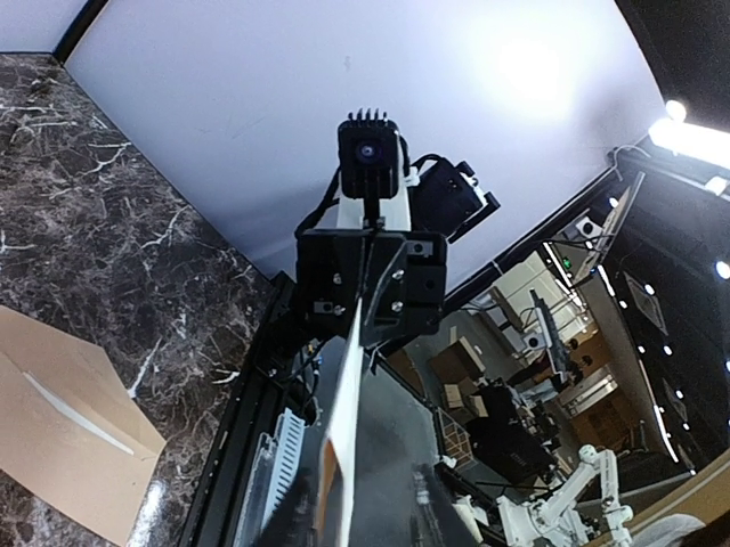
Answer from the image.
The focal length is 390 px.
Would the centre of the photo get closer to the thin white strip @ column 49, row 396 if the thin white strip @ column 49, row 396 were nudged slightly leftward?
no
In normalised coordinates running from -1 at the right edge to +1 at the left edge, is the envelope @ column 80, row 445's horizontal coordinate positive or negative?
positive
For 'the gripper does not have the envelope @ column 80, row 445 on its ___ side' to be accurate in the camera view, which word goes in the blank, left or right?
right
